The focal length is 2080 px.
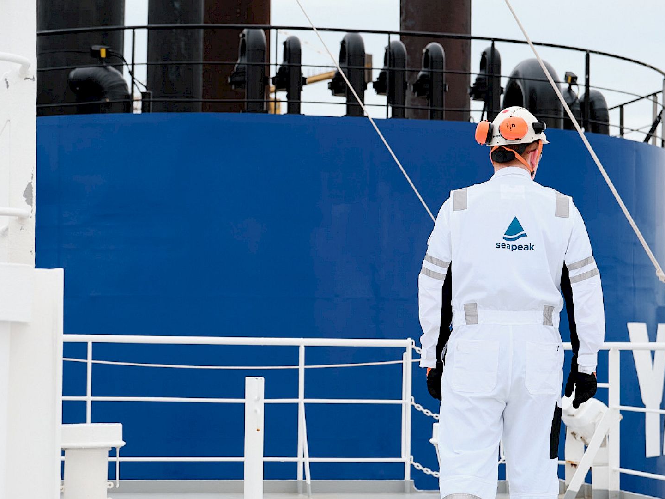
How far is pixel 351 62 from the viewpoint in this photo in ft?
61.2

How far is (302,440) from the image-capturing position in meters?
11.4

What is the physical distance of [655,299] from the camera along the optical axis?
731 inches

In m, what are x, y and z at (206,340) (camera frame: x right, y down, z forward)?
(-0.68, 0.49, 11.17)

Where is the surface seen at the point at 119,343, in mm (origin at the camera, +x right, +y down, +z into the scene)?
(-1581, 701, 15404)

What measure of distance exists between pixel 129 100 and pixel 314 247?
2.63 m

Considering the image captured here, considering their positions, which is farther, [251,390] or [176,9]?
[176,9]

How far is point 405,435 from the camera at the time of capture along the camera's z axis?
1171cm

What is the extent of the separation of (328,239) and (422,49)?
482 inches

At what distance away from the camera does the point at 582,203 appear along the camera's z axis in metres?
17.2

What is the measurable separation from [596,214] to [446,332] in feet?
35.4

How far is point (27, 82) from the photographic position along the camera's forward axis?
20.3 feet

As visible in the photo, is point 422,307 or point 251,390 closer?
point 422,307

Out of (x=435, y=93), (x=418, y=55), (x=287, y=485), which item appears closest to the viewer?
(x=287, y=485)

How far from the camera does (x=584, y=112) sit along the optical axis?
18575 millimetres

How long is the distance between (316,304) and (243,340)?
450 centimetres

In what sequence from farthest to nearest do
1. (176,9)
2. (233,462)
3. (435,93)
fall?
1. (176,9)
2. (435,93)
3. (233,462)

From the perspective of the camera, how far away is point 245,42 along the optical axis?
1835cm

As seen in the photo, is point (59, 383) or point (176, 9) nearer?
point (59, 383)

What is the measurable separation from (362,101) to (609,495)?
23.4 ft

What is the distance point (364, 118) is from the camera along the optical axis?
1607 cm

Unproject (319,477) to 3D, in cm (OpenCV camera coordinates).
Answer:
(-10, 166, 1517)

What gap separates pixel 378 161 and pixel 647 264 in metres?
3.28
